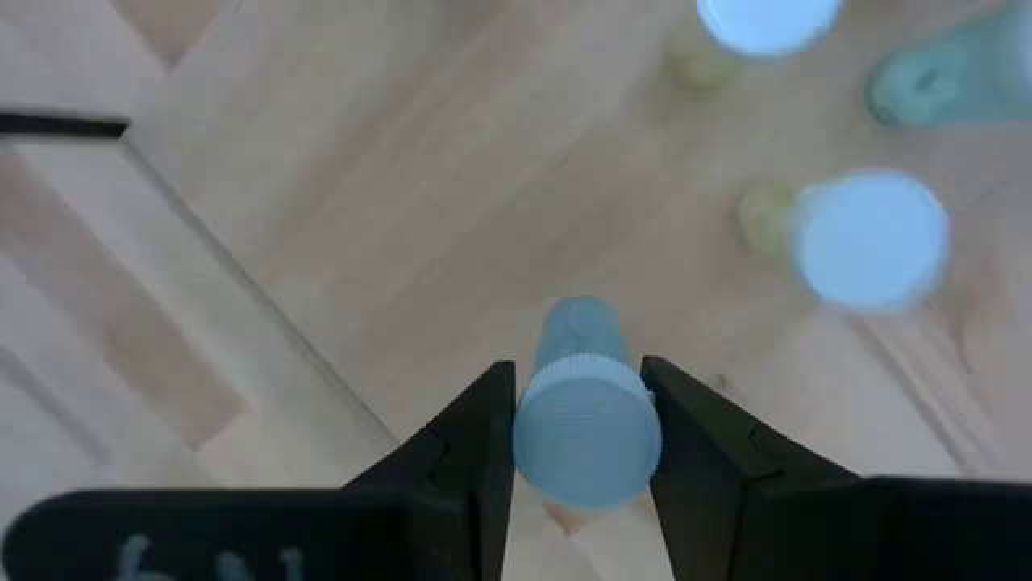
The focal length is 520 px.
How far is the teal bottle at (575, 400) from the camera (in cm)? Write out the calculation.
Physical size ≈ 2.2 cm
Opposite edges: (527, 386), (659, 427)
Apparent size = √((659 − 527)² + (427 − 386)²) = 138 px
Distance = focal length × physical size / apparent size = 520 × 2.2 / 138 = 8.3 cm
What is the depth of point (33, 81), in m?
0.229
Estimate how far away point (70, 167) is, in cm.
23.7
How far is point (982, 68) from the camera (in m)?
0.098
